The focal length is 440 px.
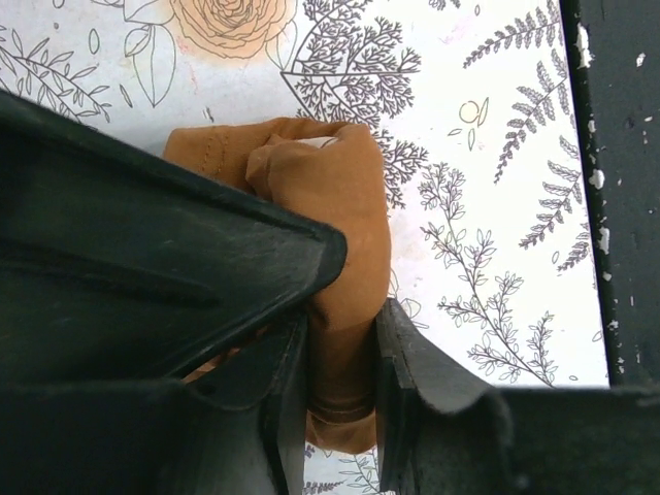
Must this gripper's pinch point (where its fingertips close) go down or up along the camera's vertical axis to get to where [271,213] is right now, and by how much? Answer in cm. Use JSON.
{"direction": "up", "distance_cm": 2.8}

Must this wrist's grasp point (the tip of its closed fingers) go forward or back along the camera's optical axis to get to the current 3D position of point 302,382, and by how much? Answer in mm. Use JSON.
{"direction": "back", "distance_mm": 41}

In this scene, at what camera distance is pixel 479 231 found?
0.169 m

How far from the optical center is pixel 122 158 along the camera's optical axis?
0.247 ft

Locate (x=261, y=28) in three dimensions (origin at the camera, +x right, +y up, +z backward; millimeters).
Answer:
(-23, 73, -150)

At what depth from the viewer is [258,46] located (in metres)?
0.152

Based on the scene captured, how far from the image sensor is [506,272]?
174 mm

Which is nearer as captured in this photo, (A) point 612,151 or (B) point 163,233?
(B) point 163,233

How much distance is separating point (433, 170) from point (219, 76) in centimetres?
8.2

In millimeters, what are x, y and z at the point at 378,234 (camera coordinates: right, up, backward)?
(13, 3, -120)

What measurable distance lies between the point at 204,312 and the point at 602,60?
159 millimetres

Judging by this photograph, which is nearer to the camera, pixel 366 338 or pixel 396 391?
pixel 396 391

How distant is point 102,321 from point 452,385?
2.58 inches

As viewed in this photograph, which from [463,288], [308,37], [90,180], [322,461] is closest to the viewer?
[90,180]

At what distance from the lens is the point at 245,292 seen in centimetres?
10.1

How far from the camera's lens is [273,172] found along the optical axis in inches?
4.46

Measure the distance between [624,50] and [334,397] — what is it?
15.6cm

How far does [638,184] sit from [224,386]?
0.561ft

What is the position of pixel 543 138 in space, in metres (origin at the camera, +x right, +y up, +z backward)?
(0.080, 0.040, -0.160)

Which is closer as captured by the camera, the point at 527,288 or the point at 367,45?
the point at 367,45

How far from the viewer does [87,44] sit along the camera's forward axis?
15.2cm

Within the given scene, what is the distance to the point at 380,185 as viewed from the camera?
0.396ft

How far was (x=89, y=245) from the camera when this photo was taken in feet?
0.269

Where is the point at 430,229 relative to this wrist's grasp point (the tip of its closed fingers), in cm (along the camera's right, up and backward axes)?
(3.2, 2.7, -2.0)

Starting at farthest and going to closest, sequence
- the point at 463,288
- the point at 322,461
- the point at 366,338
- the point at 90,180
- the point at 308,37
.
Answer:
1. the point at 322,461
2. the point at 463,288
3. the point at 308,37
4. the point at 366,338
5. the point at 90,180

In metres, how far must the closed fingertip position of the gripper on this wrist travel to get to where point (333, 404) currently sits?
0.034
